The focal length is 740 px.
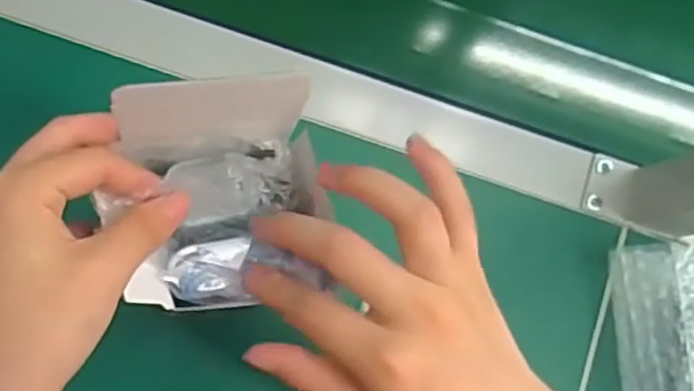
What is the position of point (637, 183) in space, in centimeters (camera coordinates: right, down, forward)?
(18.7, -0.8, 52.6)

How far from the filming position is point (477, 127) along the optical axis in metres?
0.548

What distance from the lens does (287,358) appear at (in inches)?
11.51

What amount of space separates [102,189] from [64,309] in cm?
5.1

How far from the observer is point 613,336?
20.01 inches

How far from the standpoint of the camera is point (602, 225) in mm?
530

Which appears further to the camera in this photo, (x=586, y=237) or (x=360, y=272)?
(x=586, y=237)

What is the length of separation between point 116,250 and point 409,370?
113mm

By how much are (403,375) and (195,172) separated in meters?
0.125

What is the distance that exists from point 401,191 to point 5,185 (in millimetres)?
142

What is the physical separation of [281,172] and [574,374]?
0.983 feet

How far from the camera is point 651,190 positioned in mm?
521

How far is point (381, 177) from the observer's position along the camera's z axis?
27.8 cm

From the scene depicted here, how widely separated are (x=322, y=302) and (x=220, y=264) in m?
0.050

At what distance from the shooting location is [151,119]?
263mm

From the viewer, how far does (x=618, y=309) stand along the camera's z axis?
50.3 cm

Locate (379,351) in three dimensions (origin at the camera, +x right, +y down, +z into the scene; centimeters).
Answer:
(1.1, 5.6, 27.2)

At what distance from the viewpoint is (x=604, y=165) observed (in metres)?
0.529

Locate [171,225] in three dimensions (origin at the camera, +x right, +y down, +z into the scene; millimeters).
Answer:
(-69, 12, 283)
